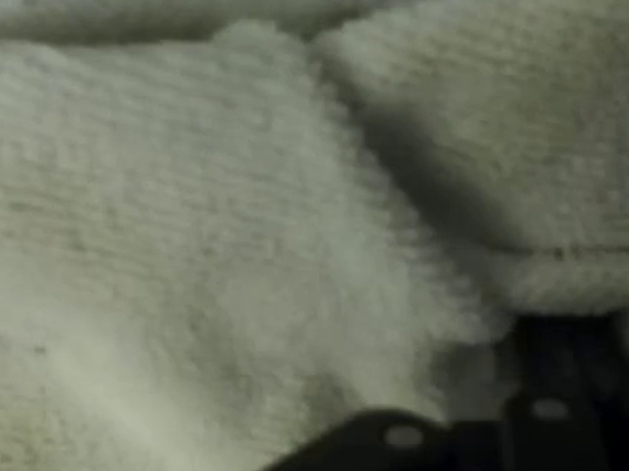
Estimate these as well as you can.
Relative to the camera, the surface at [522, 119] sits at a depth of 144 mm.
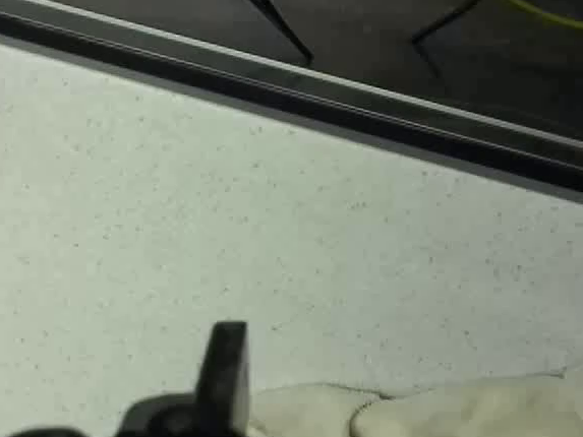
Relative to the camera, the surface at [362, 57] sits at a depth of 1223 mm.
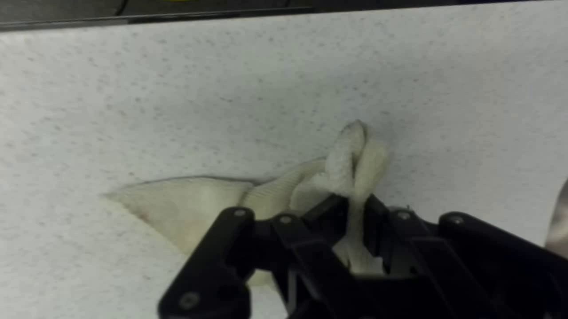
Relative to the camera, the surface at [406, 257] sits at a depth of 110 mm.
